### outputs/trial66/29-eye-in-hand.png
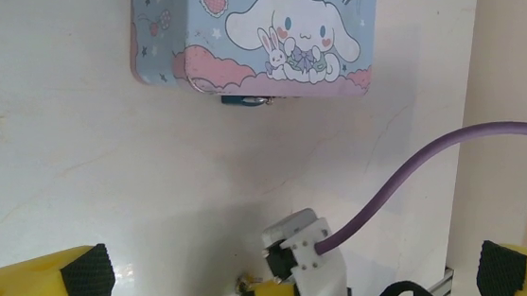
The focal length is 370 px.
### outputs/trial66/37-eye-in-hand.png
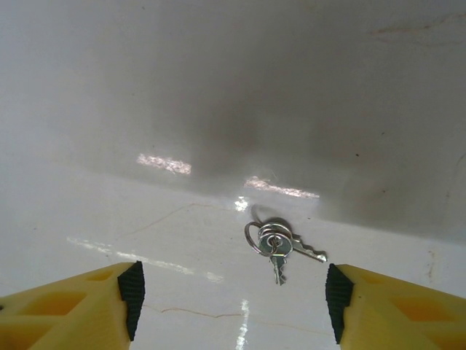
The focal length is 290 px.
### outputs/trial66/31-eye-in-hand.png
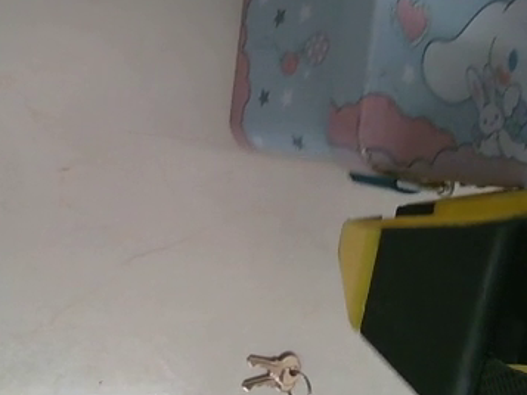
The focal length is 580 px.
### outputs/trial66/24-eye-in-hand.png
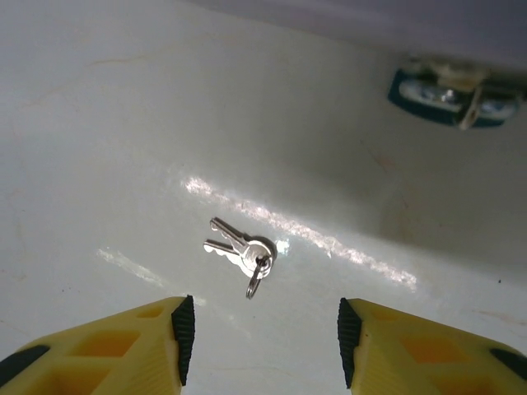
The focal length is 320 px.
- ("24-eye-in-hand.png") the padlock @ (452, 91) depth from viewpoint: 3.6 inches
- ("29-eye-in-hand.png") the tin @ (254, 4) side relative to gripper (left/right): left
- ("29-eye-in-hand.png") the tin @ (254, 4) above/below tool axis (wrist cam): up 1.5 inches
